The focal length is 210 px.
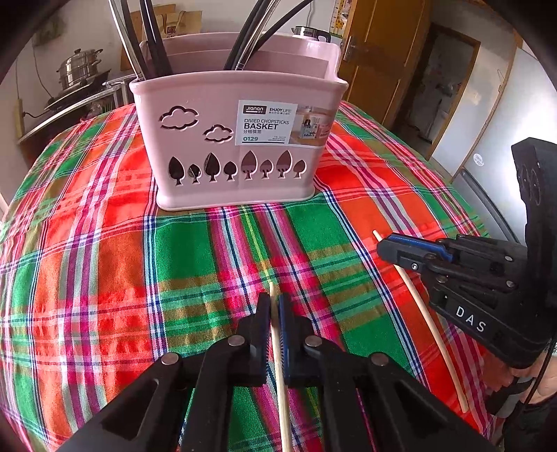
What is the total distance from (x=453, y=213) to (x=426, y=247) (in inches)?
7.19

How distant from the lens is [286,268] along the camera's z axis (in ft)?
0.482

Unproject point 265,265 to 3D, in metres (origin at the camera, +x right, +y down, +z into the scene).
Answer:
(-0.007, 0.015, 0.145)

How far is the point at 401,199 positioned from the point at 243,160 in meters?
0.185

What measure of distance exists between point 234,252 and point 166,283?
53 mm

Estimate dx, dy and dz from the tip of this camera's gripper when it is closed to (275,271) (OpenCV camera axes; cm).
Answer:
(0.0, -1.6, 1.3)

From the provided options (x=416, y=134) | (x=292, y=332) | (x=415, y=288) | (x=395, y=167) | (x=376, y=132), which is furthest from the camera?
(x=416, y=134)

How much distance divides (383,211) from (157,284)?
21.0cm

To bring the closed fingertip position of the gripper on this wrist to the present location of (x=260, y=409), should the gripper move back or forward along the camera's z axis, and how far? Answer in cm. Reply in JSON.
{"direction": "back", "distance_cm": 3.8}

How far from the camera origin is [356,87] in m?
1.031

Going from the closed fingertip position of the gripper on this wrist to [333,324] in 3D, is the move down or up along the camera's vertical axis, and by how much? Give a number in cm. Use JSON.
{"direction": "down", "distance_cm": 1.8}

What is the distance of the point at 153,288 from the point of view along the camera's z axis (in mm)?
123

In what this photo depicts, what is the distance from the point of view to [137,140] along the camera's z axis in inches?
8.70

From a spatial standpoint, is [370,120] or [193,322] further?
[370,120]

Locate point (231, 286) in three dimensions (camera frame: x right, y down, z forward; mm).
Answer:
(-29, 28, 134)

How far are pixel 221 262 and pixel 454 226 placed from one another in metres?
0.290

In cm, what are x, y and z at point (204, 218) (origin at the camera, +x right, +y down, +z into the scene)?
(-5.5, -2.0, 16.0)

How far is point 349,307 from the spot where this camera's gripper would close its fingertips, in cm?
5.2

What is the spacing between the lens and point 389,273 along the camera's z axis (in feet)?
0.515

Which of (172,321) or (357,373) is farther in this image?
(172,321)

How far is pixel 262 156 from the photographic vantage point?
5.90 inches

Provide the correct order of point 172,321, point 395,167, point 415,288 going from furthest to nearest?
point 395,167, point 415,288, point 172,321

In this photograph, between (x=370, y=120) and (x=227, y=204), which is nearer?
(x=227, y=204)

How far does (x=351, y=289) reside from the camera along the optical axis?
14.5 cm

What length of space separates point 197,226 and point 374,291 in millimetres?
143

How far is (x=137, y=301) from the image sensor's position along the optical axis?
0.115 m

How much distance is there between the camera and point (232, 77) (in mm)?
93
